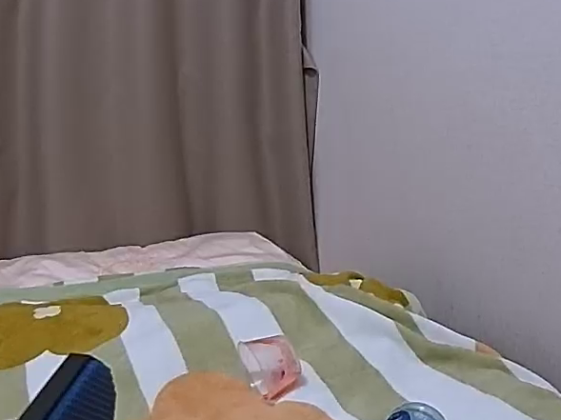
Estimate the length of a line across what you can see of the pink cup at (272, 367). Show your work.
True size ≈ 7.1 cm
Edges: (262, 337), (283, 396)
Apparent size = √((283 − 262)² + (396 − 337)²) = 63 px
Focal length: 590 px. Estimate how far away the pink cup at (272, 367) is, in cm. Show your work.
Depth = focal length × true size / apparent size = 590 × 7.1 / 63 = 66.5 cm
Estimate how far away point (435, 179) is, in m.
1.001
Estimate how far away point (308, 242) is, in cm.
138.9
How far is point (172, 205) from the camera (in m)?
1.308
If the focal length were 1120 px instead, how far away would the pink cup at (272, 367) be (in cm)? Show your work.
Depth = focal length × true size / apparent size = 1120 × 7.1 / 63 = 126.2 cm
